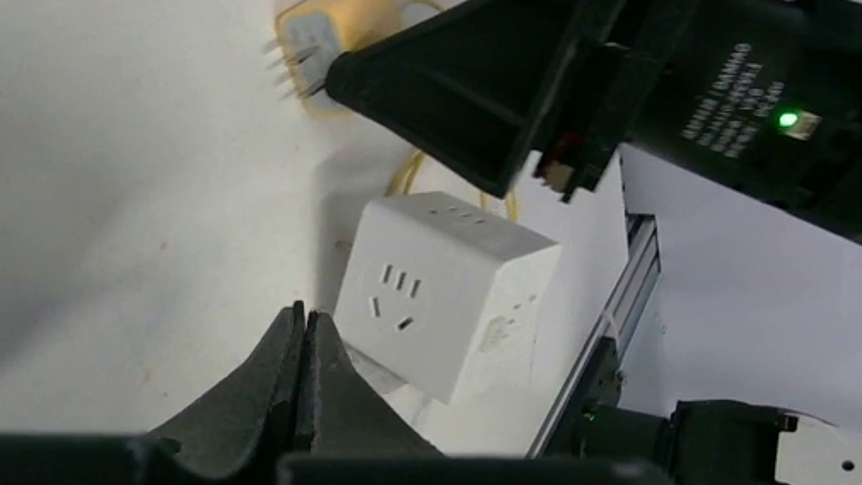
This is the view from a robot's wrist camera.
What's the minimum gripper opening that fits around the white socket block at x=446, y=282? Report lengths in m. approx. 0.082m
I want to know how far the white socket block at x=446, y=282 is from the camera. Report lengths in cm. approx. 23.3cm
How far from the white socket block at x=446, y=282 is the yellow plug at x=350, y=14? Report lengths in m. approx. 0.106m
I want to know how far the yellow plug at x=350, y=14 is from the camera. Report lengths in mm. approx. 250mm
